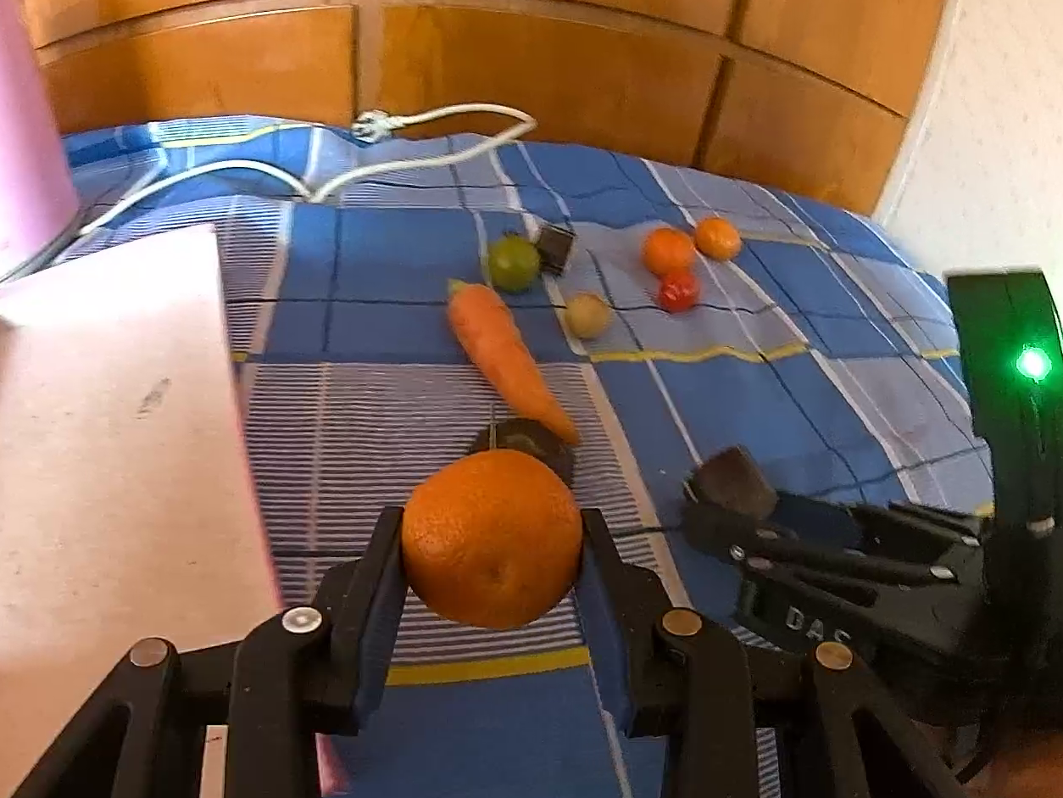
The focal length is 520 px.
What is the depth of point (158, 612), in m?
0.142
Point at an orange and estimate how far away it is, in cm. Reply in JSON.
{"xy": [491, 541], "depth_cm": 9.6}
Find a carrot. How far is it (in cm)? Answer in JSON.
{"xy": [481, 319], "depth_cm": 25.3}
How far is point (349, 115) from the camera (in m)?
0.449
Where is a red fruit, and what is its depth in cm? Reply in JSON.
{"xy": [679, 292], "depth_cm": 31.3}
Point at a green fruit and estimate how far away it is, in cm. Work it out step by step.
Position in the image: (514, 261)
Edge pixels: (513, 234), (513, 292)
Size in pixels = 292 - 234 = 58 px
Physical size ≈ 3.5 cm
Distance = focal length · physical size / size in pixels = 520 · 3.5 / 58 = 31.4 cm
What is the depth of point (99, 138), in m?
0.362
